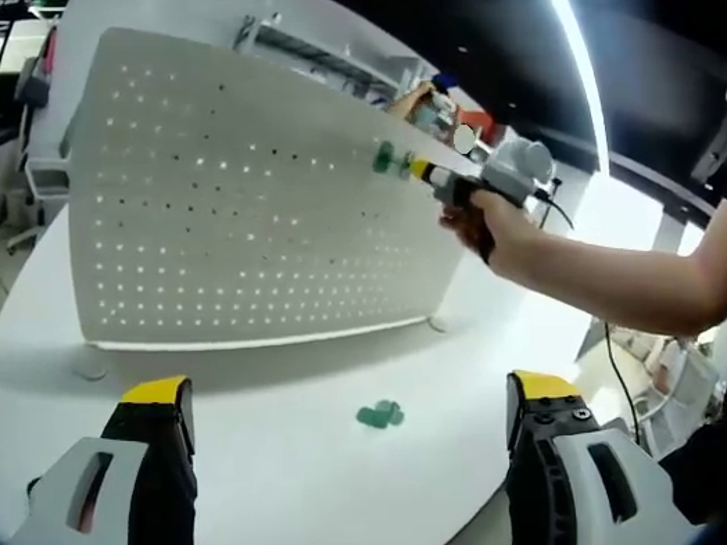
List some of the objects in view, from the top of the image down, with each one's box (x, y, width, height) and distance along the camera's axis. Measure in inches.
- white perforated board: [69, 29, 403, 316]; 11.4 in
- green plastic piece: [373, 141, 21, 32]; 15.3 in
- green plastic piece: [357, 401, 47, 29]; 13.9 in

